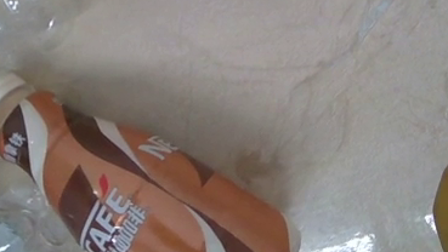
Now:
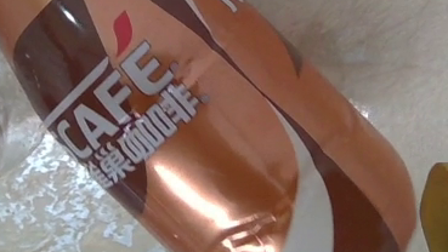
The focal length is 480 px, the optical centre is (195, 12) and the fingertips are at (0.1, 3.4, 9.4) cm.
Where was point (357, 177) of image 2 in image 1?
[240, 234]
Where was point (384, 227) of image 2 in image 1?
out of view
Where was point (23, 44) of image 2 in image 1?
[62, 202]
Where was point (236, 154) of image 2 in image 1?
[170, 238]
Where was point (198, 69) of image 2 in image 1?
[143, 195]
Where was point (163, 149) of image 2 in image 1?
[133, 242]
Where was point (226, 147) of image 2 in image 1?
[164, 235]
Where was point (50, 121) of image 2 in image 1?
[82, 242]
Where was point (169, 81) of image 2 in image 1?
[129, 204]
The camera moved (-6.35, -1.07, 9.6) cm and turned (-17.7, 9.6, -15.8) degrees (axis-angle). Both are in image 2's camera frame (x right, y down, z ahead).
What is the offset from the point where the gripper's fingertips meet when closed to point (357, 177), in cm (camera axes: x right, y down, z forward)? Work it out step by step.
Match in image 1: (240, 234)
Lens distortion: small
With the camera's turn undone = (240, 234) rotated by (17.7, -9.6, 15.8) degrees = (121, 67)
Parallax in x = 121 − 357 = -236 px
Pixels from centre = 121 − 195 = -74 px
Depth = (focal length × move right − pixels from centre × move ahead) ÷ parallax = (480 × (-6.35) − (-74) × 9.6) ÷ (-236) = (-3048 − (-710.4)) ÷ (-236) = -2337.6 ÷ (-236) = 9.9 cm
Right of the camera = (x − centre x) × depth ÷ focal length = (357 − 195) × 9.9 ÷ 480 = 3.3 cm
Down from the camera = (y − centre y) × depth ÷ focal length = (177 − 12) × 9.9 ÷ 480 = 3.4 cm
From the fingertips = (right, down, depth) − fingertips = (3.3, 3.4, 9.9) − (0.1, 3.4, 9.4) = (3.2, 0.0, 0.5) cm
If I closed now, would that point be between the fingertips? maybe
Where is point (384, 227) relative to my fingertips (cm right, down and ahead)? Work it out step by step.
Match in image 1: out of view, so can't triangulate
Estimated depth ≈ 9.8 cm
Right of the camera = (x − centre x) × depth ÷ focal length = (384 − 195) × 9.8 ÷ 480 = 3.9 cm
Down from the camera = (y − centre y) × depth ÷ focal length = (227 − 12) × 9.8 ÷ 480 = 4.4 cm
From the fingertips = (right, down, depth) − fingertips = (3.9, 4.4, 9.8) − (0.1, 3.4, 9.4) = (3.8, 1.0, 0.4) cm
If I closed now, would that point be between the fingertips? maybe
